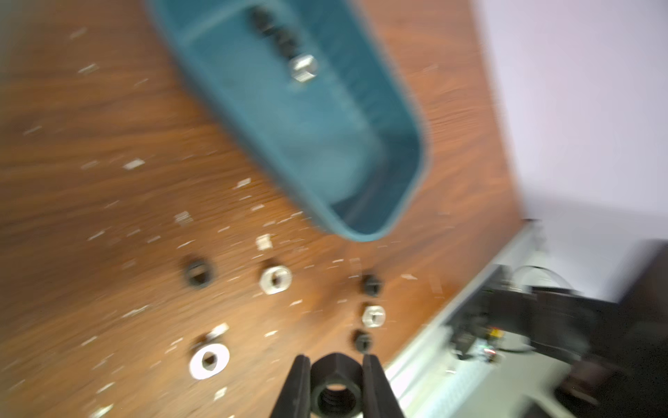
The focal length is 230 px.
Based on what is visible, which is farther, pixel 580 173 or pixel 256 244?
pixel 580 173

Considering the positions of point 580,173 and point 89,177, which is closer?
point 89,177

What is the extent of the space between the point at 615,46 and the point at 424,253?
0.45 m

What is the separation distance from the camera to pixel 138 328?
0.18 m

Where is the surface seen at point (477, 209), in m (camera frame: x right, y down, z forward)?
(0.296, -0.034, 0.486)

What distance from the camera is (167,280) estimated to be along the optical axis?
0.19 meters

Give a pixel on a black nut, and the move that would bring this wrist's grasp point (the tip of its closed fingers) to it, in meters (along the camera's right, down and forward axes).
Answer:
(336,375), offset (0.001, -0.004, -0.017)

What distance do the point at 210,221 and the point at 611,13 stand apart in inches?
26.00

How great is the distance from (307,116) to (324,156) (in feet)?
0.15

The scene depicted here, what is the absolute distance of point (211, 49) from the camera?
0.22 meters

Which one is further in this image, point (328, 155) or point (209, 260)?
point (328, 155)

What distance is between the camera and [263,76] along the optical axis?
9.73 inches

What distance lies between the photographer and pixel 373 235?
0.723ft

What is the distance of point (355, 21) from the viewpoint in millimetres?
227

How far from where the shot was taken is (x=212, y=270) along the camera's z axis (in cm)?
20.9

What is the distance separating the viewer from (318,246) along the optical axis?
27.0 cm

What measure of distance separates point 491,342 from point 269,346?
0.40m

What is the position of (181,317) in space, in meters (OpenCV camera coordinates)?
(-0.127, 0.069, 0.194)
